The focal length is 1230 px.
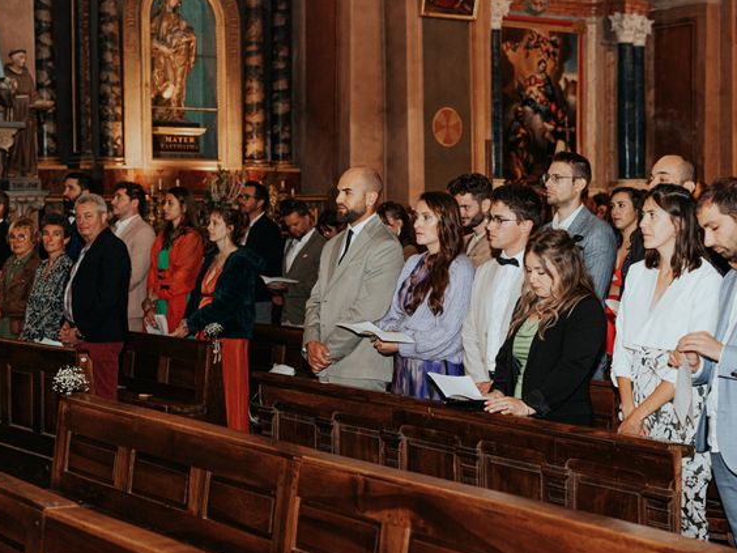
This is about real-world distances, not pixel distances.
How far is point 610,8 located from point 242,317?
12795mm

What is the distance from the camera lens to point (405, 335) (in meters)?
5.89

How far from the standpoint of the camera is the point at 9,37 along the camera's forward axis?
490 inches

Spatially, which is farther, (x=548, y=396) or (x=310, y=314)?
(x=310, y=314)

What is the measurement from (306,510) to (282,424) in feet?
6.95

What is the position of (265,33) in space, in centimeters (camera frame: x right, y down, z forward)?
(-130, -308, 1563)

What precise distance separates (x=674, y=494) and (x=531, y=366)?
941 mm

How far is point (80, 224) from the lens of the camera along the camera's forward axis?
7.38 m

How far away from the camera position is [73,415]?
483 centimetres

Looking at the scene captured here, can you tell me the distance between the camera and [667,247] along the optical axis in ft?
16.3

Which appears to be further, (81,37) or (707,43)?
(707,43)

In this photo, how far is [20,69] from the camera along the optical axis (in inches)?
470

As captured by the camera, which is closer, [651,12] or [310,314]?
[310,314]

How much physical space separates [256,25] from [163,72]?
4.43 ft

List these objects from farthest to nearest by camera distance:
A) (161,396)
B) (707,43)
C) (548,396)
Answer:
1. (707,43)
2. (161,396)
3. (548,396)

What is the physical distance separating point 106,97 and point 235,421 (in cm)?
739

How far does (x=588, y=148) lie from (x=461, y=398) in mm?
14735

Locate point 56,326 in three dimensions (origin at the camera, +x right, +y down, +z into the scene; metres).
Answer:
(-1.90, 0.30, 7.54)

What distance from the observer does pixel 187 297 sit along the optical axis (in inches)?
346

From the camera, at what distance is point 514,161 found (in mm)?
18184

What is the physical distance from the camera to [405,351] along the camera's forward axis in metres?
6.04

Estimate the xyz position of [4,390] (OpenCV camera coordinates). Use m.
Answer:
(-2.06, 0.64, 7.01)

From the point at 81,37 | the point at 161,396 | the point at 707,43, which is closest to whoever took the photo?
the point at 161,396
